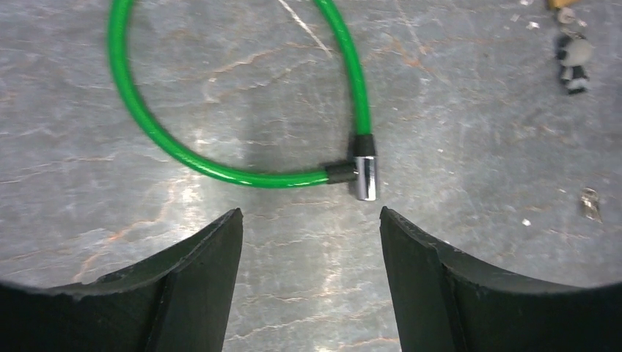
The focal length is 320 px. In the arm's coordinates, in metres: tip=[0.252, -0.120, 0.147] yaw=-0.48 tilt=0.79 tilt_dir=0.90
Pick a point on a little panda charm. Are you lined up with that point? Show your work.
Little panda charm: pixel (575, 49)
Where the gripper would land if lowered vertically: (285, 183)
Error right in the picture ~ 0.282 m
Error up in the picture ~ 0.126 m
Picture right, in the arm's axes = (cos(yaw), sin(yaw)) = (cos(-0.48), sin(-0.48)) = (0.887, -0.462)
Picture up, in the arm's axes = (-sin(yaw), cos(yaw)) = (0.462, 0.887)
Move = error right * picture right + error up * picture up = 0.282 * (0.887, -0.462) + 0.126 * (0.462, 0.887) = (0.308, -0.019) m
Target = tip + move = (0.252, -0.120) + (0.308, -0.019) = (0.560, -0.139) m
Length of the move = sqrt(0.308**2 + (-0.019)**2) = 0.309 m
Lined up (within 0.02 m)? 0.309 >= 0.02, so no
